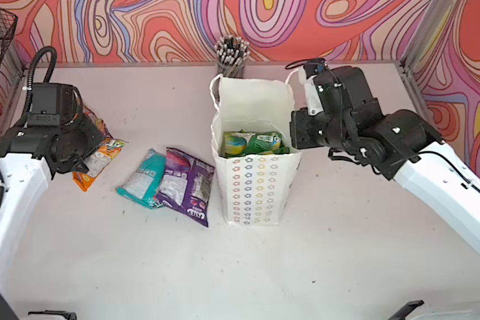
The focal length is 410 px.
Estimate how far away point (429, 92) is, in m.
1.198
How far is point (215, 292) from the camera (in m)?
0.824
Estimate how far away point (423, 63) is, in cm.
122.0
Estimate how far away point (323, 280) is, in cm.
83.7
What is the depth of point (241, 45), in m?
1.027
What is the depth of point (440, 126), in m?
1.135
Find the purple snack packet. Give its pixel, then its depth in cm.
(186, 180), 92.3 cm
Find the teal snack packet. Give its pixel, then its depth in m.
(144, 187), 0.931 m
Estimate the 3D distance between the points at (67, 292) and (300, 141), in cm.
63.4
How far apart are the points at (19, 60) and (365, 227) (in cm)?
105.3
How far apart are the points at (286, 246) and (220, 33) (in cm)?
62.3
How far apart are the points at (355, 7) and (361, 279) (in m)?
0.708
